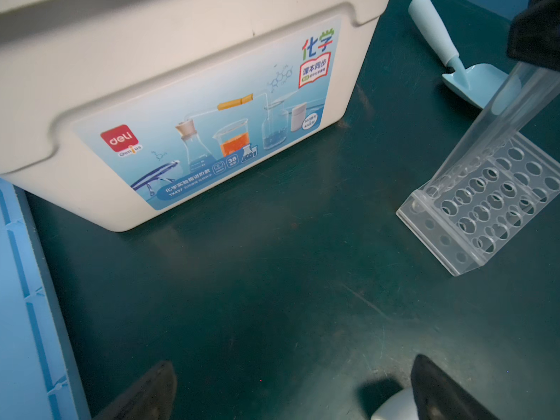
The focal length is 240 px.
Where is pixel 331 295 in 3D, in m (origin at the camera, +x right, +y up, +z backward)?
(0.044, -0.068, -0.194)

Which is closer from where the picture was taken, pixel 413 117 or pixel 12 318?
pixel 12 318

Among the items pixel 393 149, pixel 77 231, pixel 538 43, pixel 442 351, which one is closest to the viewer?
pixel 538 43

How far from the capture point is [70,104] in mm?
118

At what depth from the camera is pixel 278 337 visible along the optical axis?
182mm

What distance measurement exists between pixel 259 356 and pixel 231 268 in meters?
0.07

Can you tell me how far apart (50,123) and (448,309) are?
0.921 feet

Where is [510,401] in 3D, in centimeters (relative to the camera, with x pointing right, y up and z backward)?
(17.2, -13.2, -15.8)

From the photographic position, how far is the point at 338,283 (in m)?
0.20

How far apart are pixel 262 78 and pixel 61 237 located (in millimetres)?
222

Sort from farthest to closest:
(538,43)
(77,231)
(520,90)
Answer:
(77,231), (520,90), (538,43)

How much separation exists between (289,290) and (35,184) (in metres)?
0.17

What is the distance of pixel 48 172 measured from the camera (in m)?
0.14

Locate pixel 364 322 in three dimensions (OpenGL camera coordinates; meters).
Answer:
(0.069, -0.086, -0.184)

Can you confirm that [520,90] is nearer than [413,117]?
Yes

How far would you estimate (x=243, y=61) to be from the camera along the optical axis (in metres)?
0.14

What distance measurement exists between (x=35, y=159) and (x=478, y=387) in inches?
12.31

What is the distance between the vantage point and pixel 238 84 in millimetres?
155

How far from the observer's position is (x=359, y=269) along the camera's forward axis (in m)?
0.20

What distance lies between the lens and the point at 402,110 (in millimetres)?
282

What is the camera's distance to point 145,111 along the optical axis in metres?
0.14

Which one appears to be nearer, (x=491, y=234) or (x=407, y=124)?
(x=491, y=234)

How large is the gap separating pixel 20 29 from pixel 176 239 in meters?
0.15
